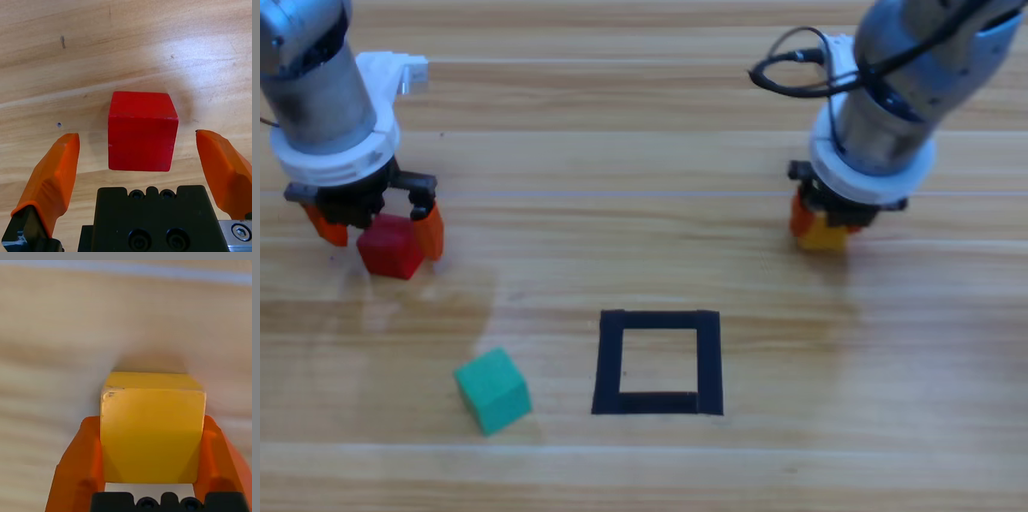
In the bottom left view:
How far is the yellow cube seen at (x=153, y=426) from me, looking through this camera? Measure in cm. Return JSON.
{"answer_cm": 12}
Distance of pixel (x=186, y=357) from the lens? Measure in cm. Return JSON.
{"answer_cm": 15}
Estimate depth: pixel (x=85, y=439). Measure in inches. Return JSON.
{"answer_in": 5}
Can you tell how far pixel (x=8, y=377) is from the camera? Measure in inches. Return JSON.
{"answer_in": 6}
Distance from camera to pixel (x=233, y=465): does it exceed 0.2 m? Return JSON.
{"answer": false}
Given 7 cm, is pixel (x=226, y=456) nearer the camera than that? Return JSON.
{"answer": false}
